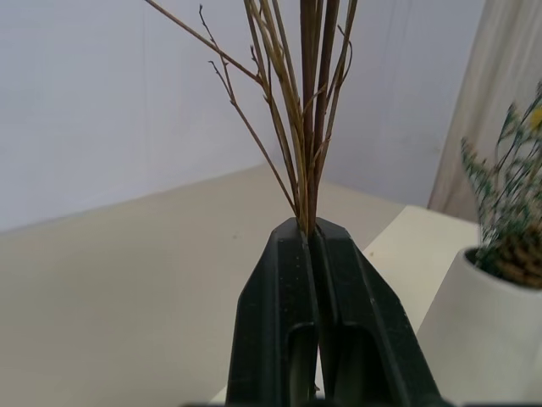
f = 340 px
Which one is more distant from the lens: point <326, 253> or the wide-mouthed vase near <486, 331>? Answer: The wide-mouthed vase near <486, 331>.
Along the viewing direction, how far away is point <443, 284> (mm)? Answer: 227 mm.
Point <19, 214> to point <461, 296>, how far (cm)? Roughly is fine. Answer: 55 cm.
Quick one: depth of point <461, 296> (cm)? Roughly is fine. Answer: 21 cm.
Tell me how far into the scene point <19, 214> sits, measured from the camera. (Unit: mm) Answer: 472 mm.
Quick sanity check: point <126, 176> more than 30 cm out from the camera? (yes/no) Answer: Yes.
